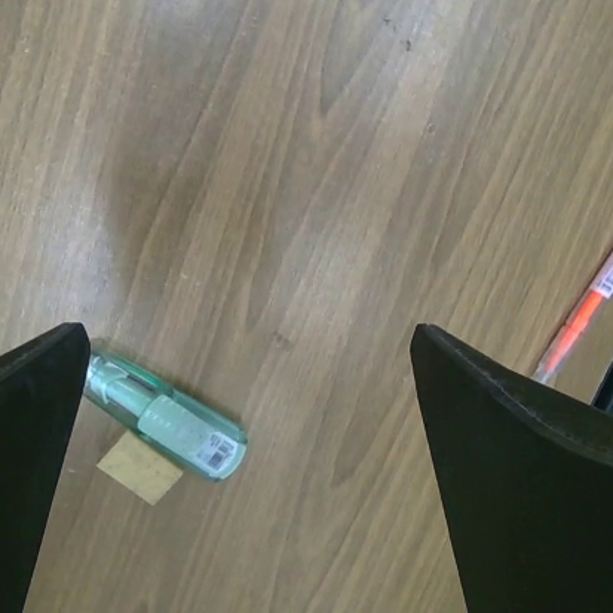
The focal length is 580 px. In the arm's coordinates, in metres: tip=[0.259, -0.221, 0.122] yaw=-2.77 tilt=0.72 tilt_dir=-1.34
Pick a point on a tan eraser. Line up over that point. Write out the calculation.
Tan eraser: pixel (131, 460)
Spot straight below the gripper: (228, 267)
Error right in the image ≈ -0.044 m
Error up in the image ≈ -0.084 m
Image right, in the arm's axes = (cos(yaw), sin(yaw)) = (cos(-2.77), sin(-2.77)) = (-0.932, -0.363)
Image up, in the arm's axes = (-sin(yaw), cos(yaw)) = (0.363, -0.932)
Move = error right × image right + error up × image up = -0.044 × (-0.932, -0.363) + (-0.084) × (0.363, -0.932) = (0.011, 0.094) m
New position = tip + move = (0.259, -0.221) + (0.011, 0.094) = (0.270, -0.127) m
Length of the move = √(0.011² + 0.094²) = 0.095 m
Lined up to begin with (within 0.02 m)? 0.095 ≥ 0.02, so no
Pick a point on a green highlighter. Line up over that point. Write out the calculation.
Green highlighter: pixel (171, 420)
Spot straight below the gripper: (228, 267)
Error right in the image ≈ -0.026 m
Error up in the image ≈ -0.065 m
Image right, in the arm's axes = (cos(yaw), sin(yaw)) = (cos(-2.77), sin(-2.77)) = (-0.932, -0.363)
Image up, in the arm's axes = (-sin(yaw), cos(yaw)) = (0.363, -0.932)
Move = error right × image right + error up × image up = -0.026 × (-0.932, -0.363) + (-0.065) × (0.363, -0.932) = (0.001, 0.070) m
New position = tip + move = (0.259, -0.221) + (0.001, 0.070) = (0.260, -0.151) m
Length of the move = √(0.001² + 0.070²) = 0.070 m
Lined up to begin with (within 0.02 m)? 0.070 ≥ 0.02, so no
